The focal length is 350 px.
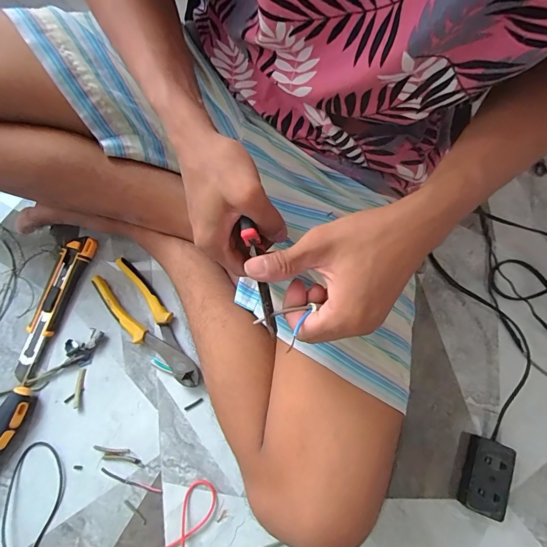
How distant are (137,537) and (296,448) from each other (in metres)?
0.258

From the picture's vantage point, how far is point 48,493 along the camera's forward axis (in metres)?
0.416

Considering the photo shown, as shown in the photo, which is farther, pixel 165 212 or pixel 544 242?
pixel 544 242

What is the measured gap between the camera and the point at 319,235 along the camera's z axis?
0.242 m

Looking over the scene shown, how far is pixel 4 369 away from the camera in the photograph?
453 mm

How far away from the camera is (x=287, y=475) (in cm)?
29.4

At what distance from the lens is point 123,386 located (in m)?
0.447

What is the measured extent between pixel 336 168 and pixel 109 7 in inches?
9.36

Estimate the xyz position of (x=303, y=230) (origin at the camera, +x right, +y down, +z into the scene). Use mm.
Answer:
(30, -44, 356)

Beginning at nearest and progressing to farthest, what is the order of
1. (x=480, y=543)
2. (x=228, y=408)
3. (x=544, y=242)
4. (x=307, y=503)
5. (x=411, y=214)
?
(x=411, y=214) → (x=307, y=503) → (x=228, y=408) → (x=480, y=543) → (x=544, y=242)

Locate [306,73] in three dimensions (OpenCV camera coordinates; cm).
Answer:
(2.9, -17.3, 30.1)

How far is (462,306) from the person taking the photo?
464 mm

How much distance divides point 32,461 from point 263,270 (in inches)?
16.07

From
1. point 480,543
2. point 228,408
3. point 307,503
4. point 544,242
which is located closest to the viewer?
point 307,503

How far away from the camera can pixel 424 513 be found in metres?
0.402

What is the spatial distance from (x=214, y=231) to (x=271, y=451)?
0.198 metres

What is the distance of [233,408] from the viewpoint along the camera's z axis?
0.336m

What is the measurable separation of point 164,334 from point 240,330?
0.142 m

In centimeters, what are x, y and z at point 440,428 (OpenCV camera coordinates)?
(20.6, 19.1, 43.1)

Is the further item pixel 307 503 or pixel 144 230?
pixel 144 230

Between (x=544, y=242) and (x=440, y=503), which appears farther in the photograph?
(x=544, y=242)

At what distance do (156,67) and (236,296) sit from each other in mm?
226

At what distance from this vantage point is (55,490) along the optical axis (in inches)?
16.40
